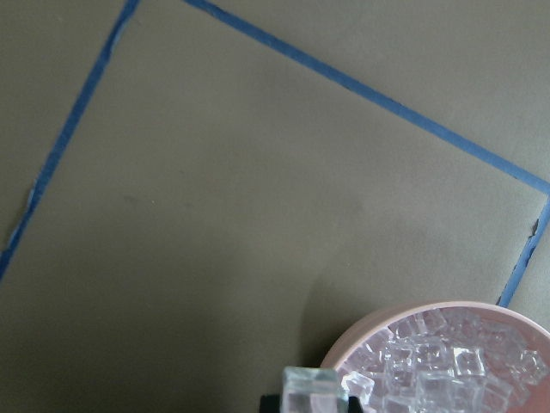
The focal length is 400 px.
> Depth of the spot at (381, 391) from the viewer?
29.7cm
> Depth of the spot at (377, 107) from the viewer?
34.9cm
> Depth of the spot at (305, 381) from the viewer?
15.2cm
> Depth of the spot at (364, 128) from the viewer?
34.9cm
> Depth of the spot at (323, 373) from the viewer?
15.6cm
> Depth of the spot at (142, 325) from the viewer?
34.4cm
